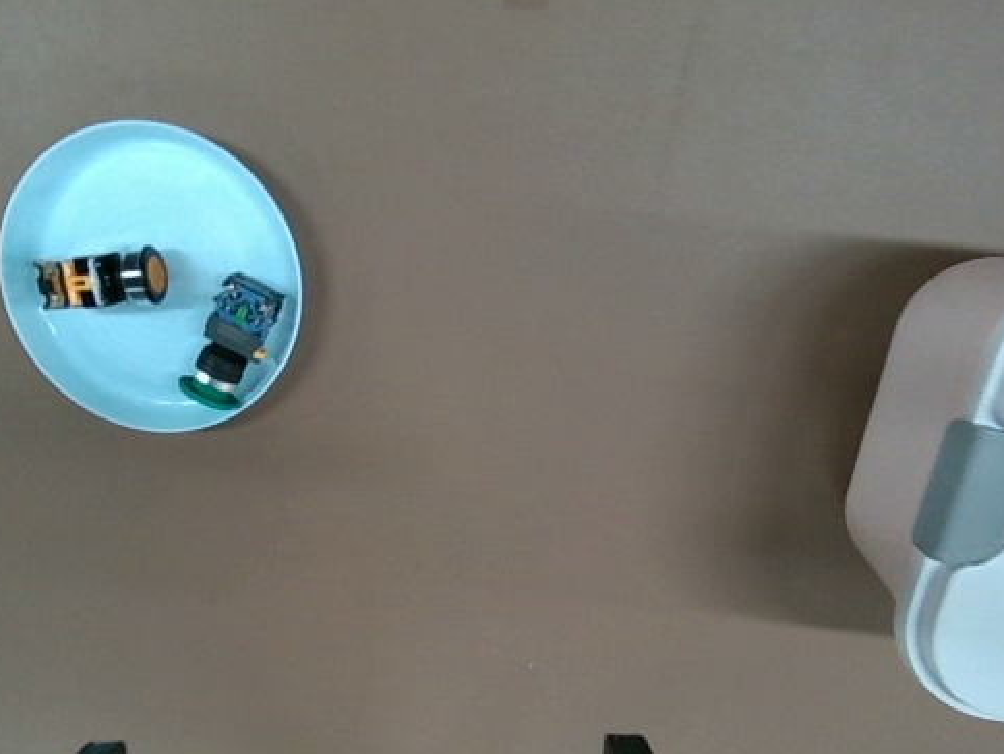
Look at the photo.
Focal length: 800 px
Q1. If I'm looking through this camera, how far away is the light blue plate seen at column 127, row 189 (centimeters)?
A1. 47.9

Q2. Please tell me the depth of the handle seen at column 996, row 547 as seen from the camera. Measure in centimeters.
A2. 36.1

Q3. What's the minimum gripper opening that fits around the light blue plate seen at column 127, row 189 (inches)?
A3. 7.2

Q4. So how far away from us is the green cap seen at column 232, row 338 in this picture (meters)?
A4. 0.478

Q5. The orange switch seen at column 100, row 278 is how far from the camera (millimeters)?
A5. 461

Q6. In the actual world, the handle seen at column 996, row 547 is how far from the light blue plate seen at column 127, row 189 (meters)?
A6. 0.496

